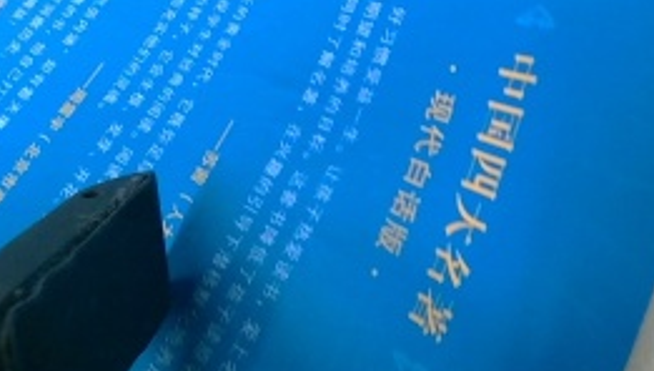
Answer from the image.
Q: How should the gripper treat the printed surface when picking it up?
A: Grip gently, avoid scratching or creasing it.
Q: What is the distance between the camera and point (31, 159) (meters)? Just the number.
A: 0.148
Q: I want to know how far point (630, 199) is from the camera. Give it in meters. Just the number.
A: 0.085
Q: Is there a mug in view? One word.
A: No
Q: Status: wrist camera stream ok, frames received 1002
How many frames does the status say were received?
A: 1002 frames
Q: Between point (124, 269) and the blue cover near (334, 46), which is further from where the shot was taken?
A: blue cover near (334, 46)
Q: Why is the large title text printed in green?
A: The large title isn't green, it's a pale gold or cream colour.
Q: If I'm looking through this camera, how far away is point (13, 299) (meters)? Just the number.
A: 0.063
